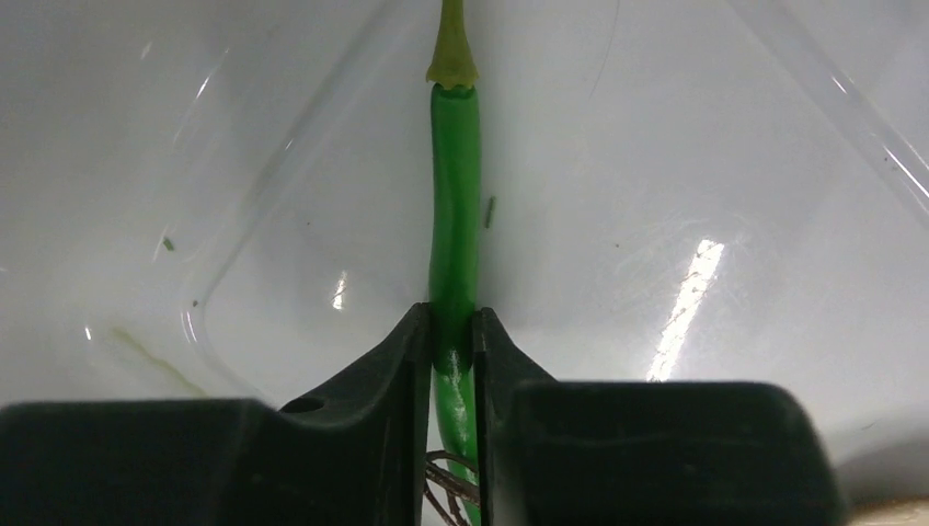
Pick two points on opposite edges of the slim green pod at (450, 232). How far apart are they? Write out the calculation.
True span ≈ 1.3 cm
Edges: (433, 232), (479, 232)
Apparent span = 479 − 433 = 46 px
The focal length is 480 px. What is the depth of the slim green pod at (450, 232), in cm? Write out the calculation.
Distance from the camera = focal length × true span / apparent span = 480 × 1.3 / 46 = 13.6 cm
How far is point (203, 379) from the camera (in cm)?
17.4
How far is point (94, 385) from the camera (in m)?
0.18
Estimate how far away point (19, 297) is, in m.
0.16
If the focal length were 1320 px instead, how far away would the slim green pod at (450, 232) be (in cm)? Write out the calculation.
Distance from the camera = focal length × true span / apparent span = 1320 × 1.3 / 46 = 37.3 cm
